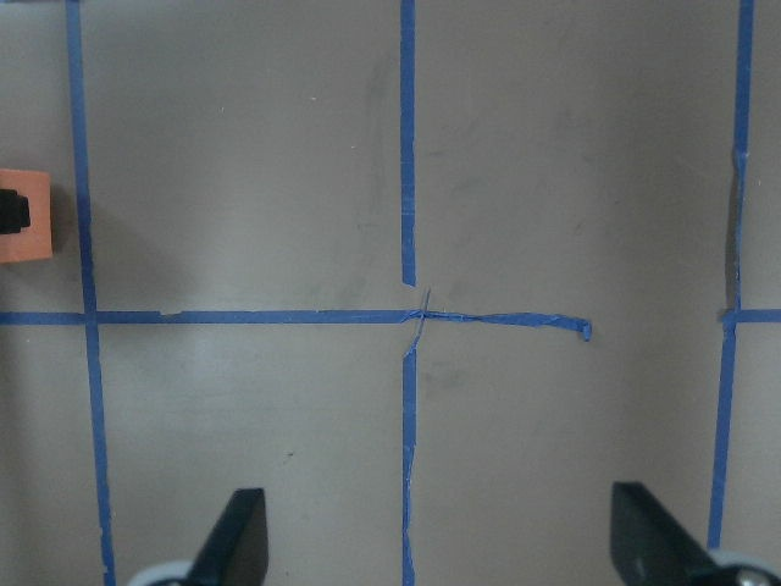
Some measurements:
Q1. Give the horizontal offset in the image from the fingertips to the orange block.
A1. left 26.9 cm

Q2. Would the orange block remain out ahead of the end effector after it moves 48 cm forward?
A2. no

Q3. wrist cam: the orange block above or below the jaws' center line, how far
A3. up 6.8 cm

